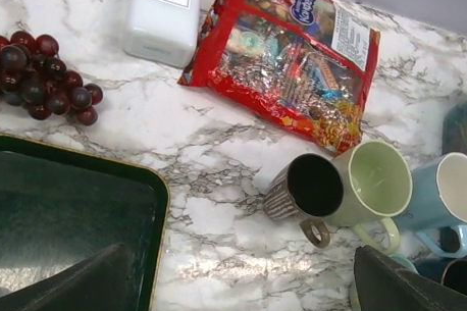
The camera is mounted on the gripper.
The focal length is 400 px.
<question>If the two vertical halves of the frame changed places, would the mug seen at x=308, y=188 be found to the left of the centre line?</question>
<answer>Yes.</answer>
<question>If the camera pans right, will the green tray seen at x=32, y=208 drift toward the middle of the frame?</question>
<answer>No.</answer>
